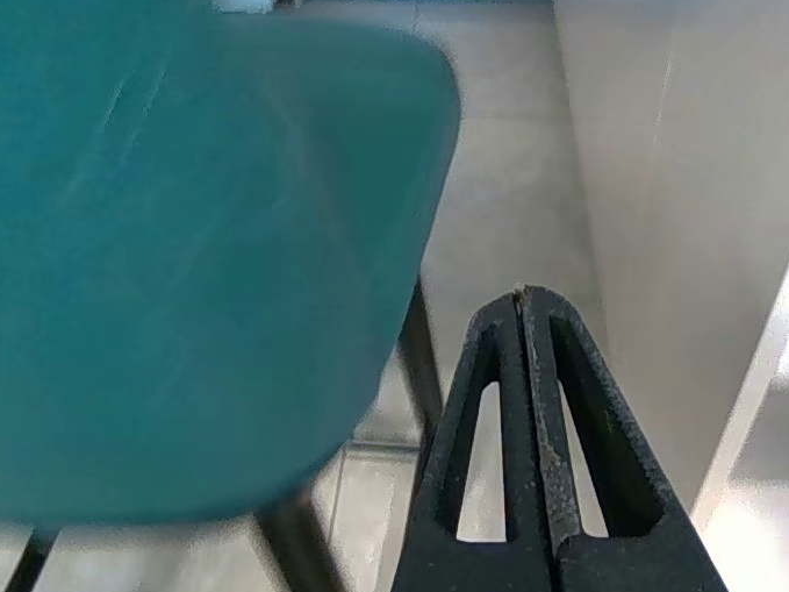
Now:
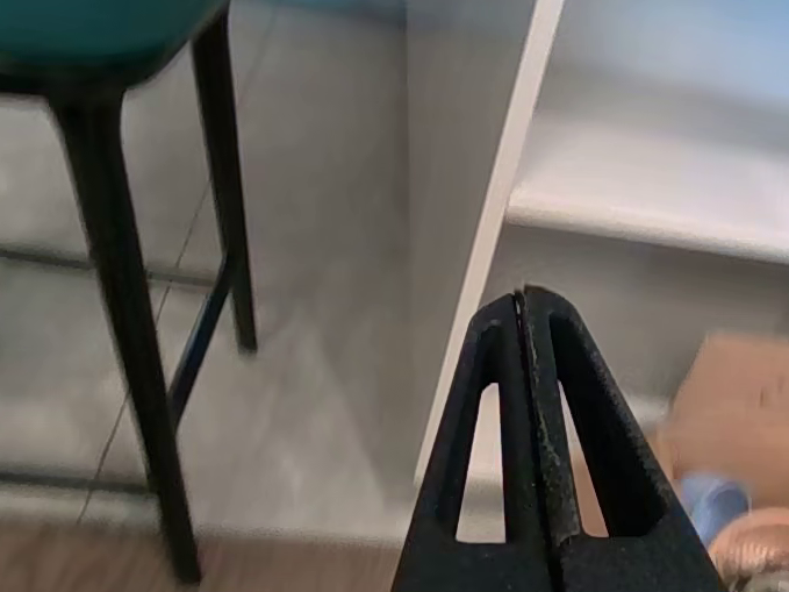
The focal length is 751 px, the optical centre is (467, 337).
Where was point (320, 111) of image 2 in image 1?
[478, 136]
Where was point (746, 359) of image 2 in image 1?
out of view
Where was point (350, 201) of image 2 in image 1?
[524, 243]
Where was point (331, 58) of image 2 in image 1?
[481, 70]
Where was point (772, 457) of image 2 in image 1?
out of view
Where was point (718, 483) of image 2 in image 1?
out of view
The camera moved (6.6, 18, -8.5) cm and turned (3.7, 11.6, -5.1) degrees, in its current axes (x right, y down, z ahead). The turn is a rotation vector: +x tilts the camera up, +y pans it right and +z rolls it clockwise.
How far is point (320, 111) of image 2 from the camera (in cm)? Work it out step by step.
Match in image 1: (478, 136)
Lens distortion: small
Without the rotation = (478, 136) rotated by (-3.7, -11.6, 5.1) degrees = (341, 180)
Parallax in y = 180 - 111 = 69 px
Pixels from centre = 180 - 337 = -157 px
Depth = (focal length * move down - pixels from centre * move ahead) / parallax = (751 * 18 - (-157) * (-8.5)) / 69 = (13518 - 1334.5) / 69 = 12183.5 / 69 = 176.6 cm
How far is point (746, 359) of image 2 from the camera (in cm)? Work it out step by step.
Match in image 1: out of view, so can't triangulate
Depth by eye ~ 75.5 cm
